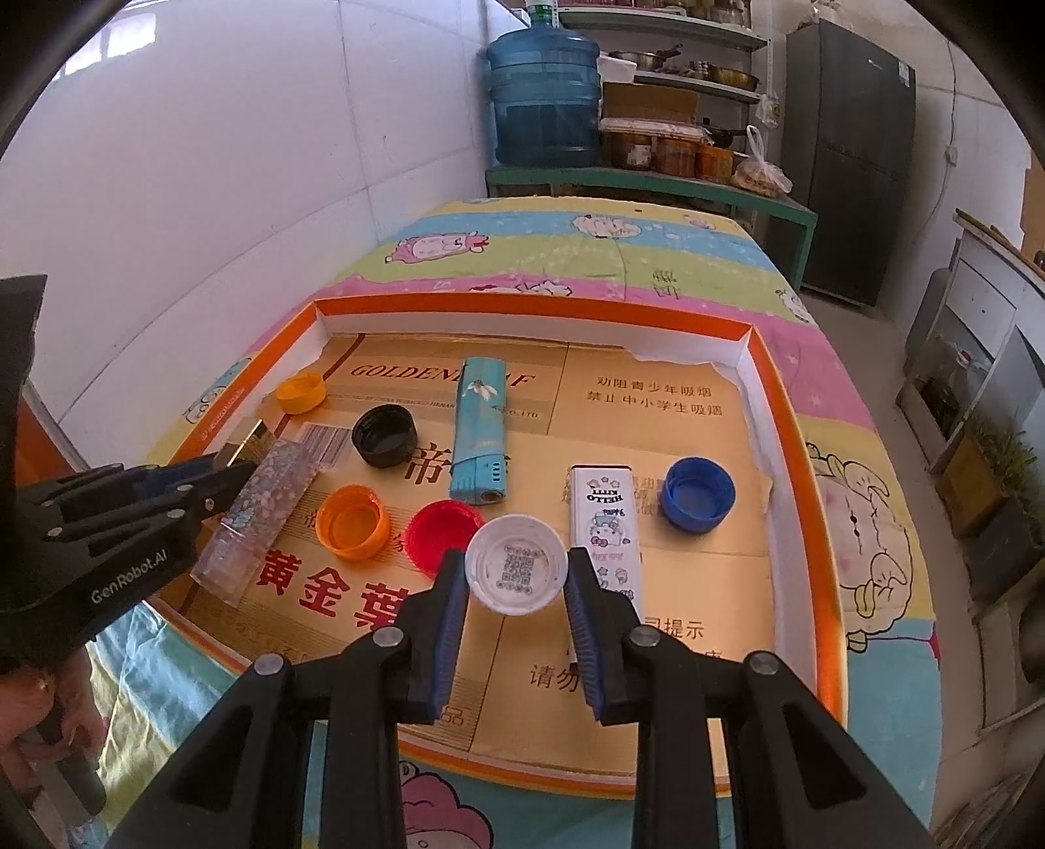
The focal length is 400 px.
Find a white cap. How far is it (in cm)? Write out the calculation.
Position in the image: (516, 563)
Opposite edges: (464, 565), (567, 565)
Size in pixels = 567 − 464 = 103 px
True size ≈ 3.0 cm
Distance = focal length × true size / size in pixels = 400 × 3.0 / 103 = 11.7 cm
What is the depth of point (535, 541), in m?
0.120
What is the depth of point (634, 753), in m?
0.099
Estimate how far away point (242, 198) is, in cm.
24.1
